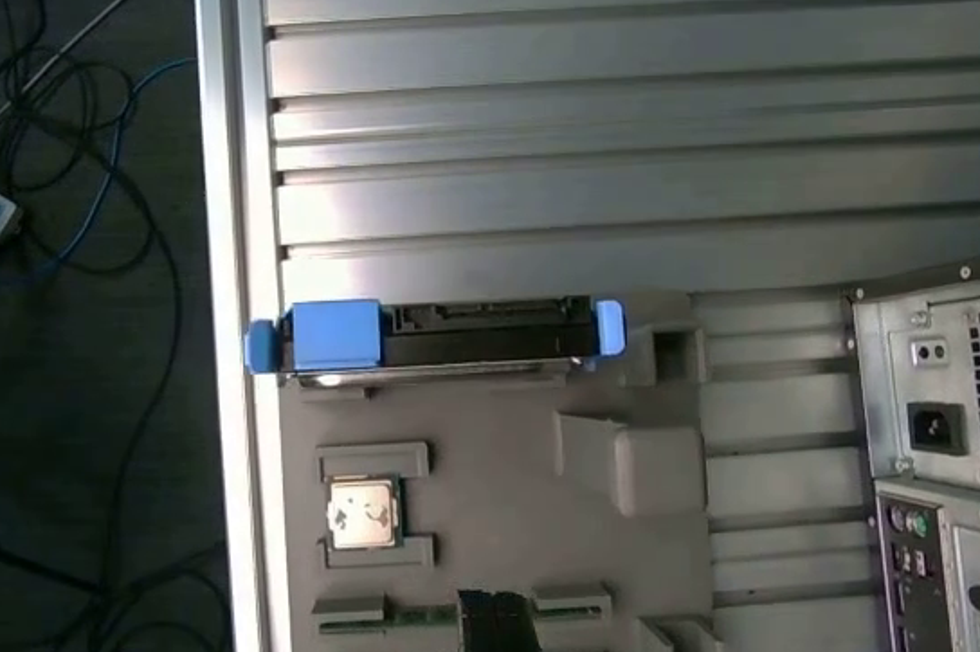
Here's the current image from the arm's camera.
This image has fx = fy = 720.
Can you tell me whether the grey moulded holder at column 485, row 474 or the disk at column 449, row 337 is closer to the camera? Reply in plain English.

Checking the grey moulded holder at column 485, row 474 against the disk at column 449, row 337, the one with less depth is the disk.

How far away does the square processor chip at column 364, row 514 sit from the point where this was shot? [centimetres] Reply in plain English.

The camera sees the square processor chip at column 364, row 514 at a depth of 35.4 cm.

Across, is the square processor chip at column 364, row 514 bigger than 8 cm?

No.

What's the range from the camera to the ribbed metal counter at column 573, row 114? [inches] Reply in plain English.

The distance from the camera to the ribbed metal counter at column 573, row 114 is 15.1 in.

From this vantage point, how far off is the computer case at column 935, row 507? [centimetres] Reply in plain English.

In camera coordinates, the computer case at column 935, row 507 has a depth of 32.1 cm.

